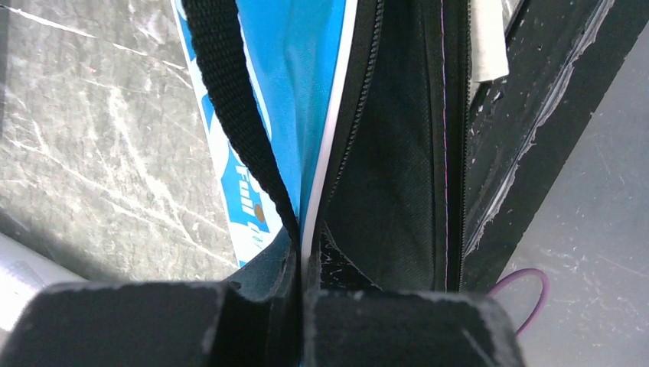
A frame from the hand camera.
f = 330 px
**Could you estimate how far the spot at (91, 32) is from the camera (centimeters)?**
26.5 cm.

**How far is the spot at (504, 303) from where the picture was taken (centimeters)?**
40.3 cm.

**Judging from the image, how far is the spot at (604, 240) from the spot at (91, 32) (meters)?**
0.567 m.

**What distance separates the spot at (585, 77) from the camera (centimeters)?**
31.5 cm.

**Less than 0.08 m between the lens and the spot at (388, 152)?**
Nope.

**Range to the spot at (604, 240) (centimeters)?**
38.6 cm.

